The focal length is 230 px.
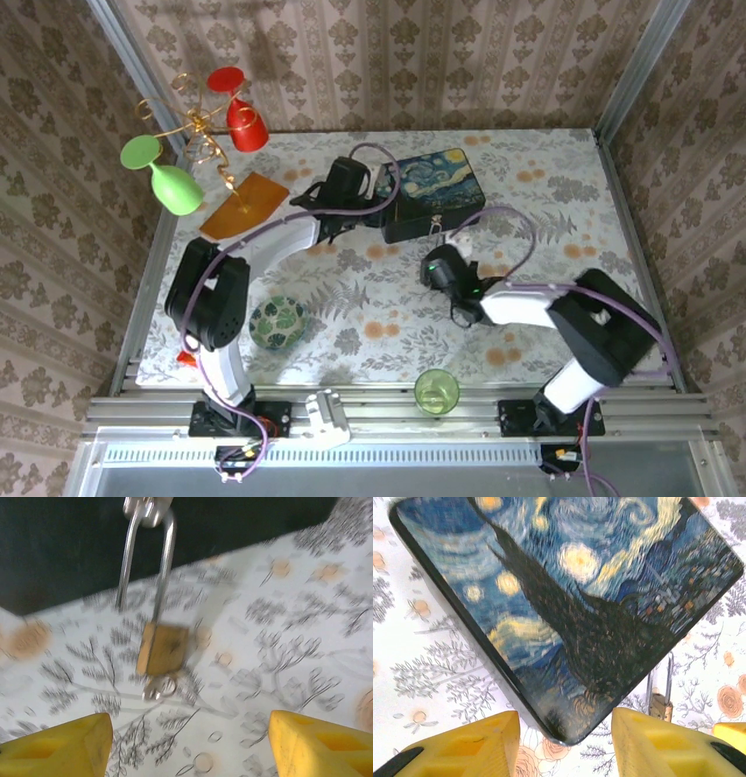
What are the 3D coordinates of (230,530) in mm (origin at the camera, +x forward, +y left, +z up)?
(140, -26, 66)

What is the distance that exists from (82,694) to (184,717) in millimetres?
63

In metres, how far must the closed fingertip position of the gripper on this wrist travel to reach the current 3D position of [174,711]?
0.033

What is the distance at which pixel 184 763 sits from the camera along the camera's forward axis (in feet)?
0.375

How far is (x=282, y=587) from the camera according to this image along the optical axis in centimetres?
14.3

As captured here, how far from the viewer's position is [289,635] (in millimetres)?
131

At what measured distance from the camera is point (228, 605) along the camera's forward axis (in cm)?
14.4

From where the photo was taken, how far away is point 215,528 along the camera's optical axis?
5.36 inches

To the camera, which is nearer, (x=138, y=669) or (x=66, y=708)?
(x=138, y=669)

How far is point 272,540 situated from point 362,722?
121mm

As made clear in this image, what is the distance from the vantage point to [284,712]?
8.5 centimetres

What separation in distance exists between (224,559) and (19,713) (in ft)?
0.534

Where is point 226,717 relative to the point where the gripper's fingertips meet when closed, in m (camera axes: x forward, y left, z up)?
(0.026, -0.019, -0.007)

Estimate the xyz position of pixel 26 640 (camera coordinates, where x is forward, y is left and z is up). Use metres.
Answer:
(0.155, 0.112, -0.003)

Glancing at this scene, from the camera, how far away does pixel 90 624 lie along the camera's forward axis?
0.502ft

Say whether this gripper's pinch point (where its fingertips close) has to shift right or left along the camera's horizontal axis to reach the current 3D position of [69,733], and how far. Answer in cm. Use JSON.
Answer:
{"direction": "left", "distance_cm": 4.0}

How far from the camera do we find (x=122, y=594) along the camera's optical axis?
0.116m

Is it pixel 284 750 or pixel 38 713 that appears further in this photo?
pixel 38 713

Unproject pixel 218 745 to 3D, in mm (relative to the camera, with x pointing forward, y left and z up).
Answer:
(115, -15, -55)

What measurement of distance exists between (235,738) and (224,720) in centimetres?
1.0

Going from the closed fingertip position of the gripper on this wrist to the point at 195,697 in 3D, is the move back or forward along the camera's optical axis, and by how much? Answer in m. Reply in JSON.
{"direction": "forward", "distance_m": 0.033}

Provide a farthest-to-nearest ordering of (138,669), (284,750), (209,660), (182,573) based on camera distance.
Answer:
(182,573) > (209,660) > (138,669) > (284,750)

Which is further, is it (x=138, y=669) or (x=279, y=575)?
(x=279, y=575)

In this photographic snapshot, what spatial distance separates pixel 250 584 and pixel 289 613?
0.031m

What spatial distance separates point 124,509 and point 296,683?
0.124 meters

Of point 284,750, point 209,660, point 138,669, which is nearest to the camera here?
point 284,750

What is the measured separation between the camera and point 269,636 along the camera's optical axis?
0.133 meters
